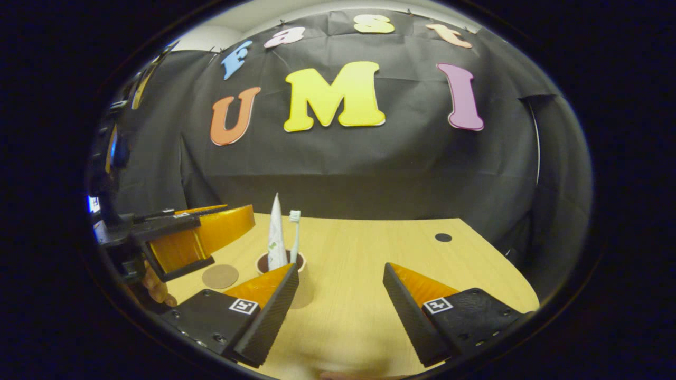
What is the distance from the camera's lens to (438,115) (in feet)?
1.295

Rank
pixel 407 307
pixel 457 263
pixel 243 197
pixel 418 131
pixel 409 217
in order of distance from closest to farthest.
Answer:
pixel 407 307 → pixel 457 263 → pixel 418 131 → pixel 409 217 → pixel 243 197

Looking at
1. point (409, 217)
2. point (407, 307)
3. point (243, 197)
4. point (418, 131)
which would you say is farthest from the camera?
point (243, 197)

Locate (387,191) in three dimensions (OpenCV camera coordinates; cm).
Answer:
(15.0, -1.0, 51.6)

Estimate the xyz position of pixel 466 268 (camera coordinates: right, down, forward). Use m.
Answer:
(0.274, 0.183, 0.254)

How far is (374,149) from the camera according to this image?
0.480 m

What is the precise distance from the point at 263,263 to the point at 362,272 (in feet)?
0.633

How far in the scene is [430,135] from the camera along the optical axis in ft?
1.390

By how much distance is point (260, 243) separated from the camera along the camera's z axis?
0.401 m

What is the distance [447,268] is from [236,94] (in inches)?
40.10

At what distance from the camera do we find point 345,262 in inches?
13.45

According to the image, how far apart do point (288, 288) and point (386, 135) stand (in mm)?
487

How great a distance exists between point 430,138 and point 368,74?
31.9cm

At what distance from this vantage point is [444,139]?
1.359ft

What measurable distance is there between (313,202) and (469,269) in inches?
20.39

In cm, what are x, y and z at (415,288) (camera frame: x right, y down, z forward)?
(5.2, 7.4, 9.1)

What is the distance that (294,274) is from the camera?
5.21 inches

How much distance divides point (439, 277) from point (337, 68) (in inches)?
29.65

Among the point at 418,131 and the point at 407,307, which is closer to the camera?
the point at 407,307

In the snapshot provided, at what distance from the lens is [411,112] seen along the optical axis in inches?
16.59

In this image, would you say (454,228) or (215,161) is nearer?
(454,228)

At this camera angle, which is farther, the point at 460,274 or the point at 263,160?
the point at 263,160

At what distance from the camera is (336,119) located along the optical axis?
0.489 metres
